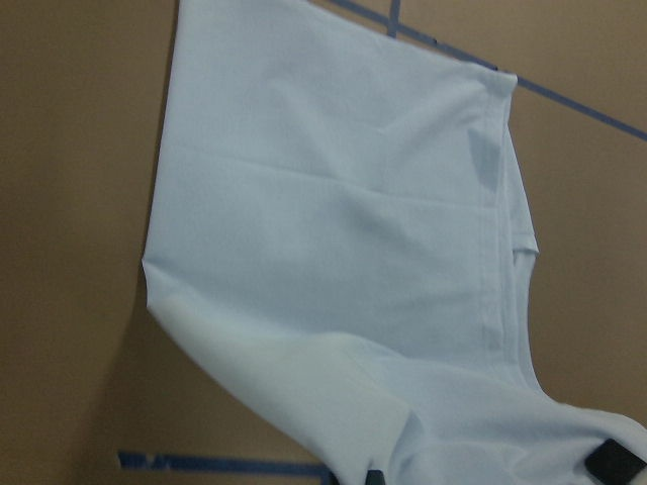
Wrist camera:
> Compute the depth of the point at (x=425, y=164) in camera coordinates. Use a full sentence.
The camera sees the point at (x=425, y=164) at a depth of 445 millimeters.
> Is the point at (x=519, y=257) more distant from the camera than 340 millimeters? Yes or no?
yes
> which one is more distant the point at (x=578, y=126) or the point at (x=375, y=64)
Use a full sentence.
Between the point at (x=578, y=126) and the point at (x=375, y=64), the more distant from the lens is the point at (x=578, y=126).
